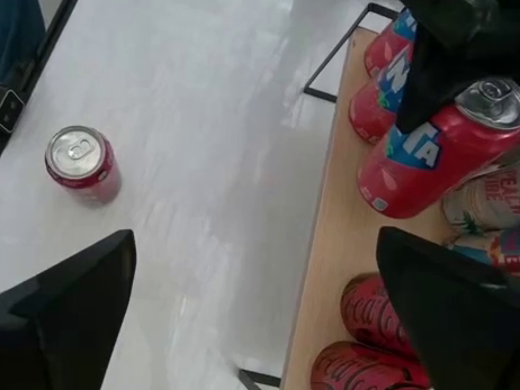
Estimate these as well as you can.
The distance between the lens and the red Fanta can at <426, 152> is 244 mm.
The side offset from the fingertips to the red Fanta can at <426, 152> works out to 128 mm to the right.
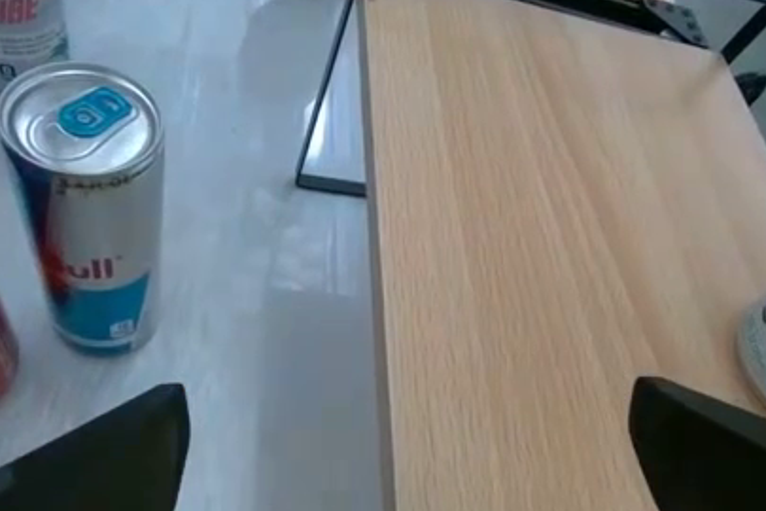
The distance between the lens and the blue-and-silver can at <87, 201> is 207 mm.
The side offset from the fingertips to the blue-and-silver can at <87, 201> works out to 99 mm to the left.
